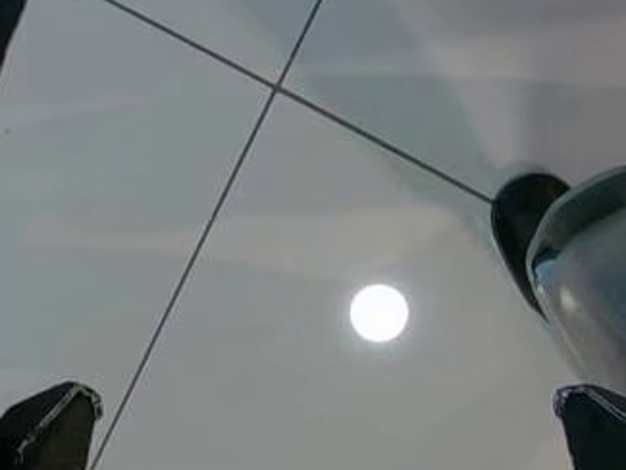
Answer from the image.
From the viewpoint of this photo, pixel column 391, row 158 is 63.0 centimeters away.
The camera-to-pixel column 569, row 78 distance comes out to 60.3 centimeters.
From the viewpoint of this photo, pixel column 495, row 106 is 61.3 centimeters away.
